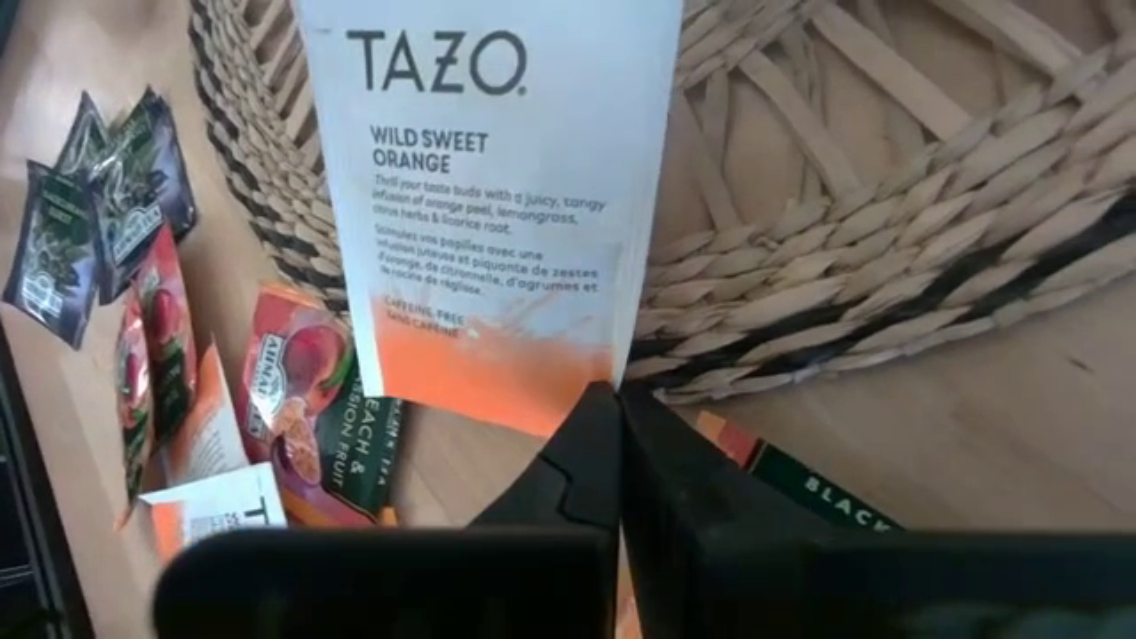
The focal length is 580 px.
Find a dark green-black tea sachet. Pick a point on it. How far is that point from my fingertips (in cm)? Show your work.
Where the fingertips would meet: at (622, 418), depth: about 10.9 cm
Dark green-black tea sachet: at (48, 290), depth: about 27.8 cm
Ahead = object depth - fingertip depth = 27.8 - 10.9 = 16.9 cm
Right of the fingertips: about -26.3 cm
Down from the fingertips: about -3.3 cm
Straight-line distance = sqrt(ahead^2 + right^2 + down^2) = sqrt(16.9^2 + (-26.3)^2 + (-3.3)^2) = 31.4 cm
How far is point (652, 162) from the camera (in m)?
0.093
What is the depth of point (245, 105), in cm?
20.2
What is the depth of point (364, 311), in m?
0.125
